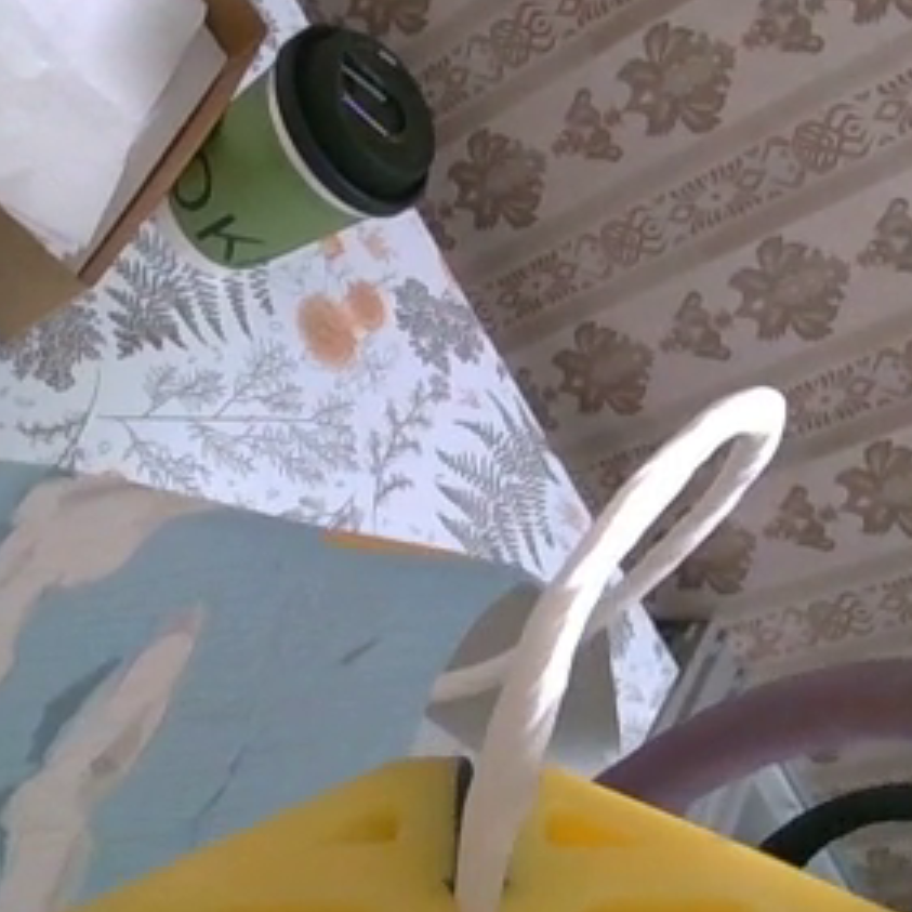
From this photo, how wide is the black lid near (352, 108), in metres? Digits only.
0.087
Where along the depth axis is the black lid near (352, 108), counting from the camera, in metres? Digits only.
0.533
